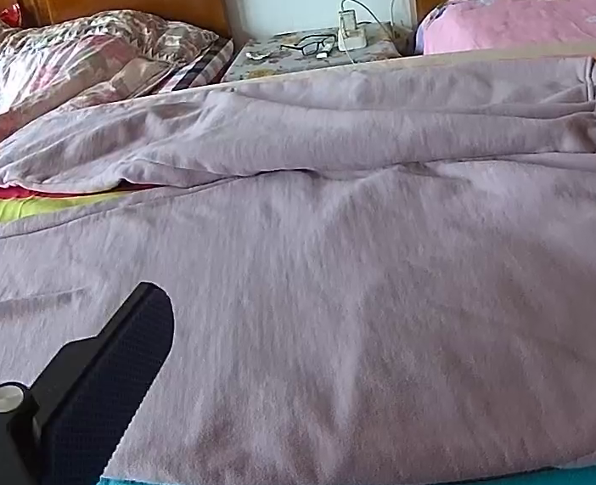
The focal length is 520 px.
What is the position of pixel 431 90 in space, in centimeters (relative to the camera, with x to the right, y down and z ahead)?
(12.9, -14.7, 48.0)

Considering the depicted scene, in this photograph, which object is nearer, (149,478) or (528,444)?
(528,444)

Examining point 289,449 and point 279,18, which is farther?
point 279,18

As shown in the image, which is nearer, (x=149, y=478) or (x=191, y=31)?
(x=149, y=478)

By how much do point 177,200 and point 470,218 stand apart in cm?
22.7

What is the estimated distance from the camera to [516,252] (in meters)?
0.278

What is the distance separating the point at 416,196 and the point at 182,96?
38.8 cm

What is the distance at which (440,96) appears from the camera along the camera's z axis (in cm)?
47.3

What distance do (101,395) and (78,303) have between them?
0.271 m

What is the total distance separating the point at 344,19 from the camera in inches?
54.32

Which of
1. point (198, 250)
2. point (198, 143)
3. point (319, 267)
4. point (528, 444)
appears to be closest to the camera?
point (528, 444)

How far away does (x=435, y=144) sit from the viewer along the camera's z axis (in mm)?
369

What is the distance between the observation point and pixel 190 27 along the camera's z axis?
5.011 ft

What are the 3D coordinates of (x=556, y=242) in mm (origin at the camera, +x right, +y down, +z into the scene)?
(145, 4, 272)

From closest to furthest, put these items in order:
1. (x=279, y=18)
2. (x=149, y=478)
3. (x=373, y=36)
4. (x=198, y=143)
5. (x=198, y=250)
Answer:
1. (x=149, y=478)
2. (x=198, y=250)
3. (x=198, y=143)
4. (x=373, y=36)
5. (x=279, y=18)

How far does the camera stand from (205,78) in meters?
1.364

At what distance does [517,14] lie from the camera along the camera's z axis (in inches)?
42.18

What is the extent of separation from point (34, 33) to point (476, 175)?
1712mm

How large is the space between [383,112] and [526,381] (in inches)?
10.07

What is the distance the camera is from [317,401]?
23.7cm

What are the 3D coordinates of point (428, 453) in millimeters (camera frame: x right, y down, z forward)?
(50, 90, 202)

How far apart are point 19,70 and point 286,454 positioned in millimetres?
1570

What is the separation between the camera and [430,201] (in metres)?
0.336
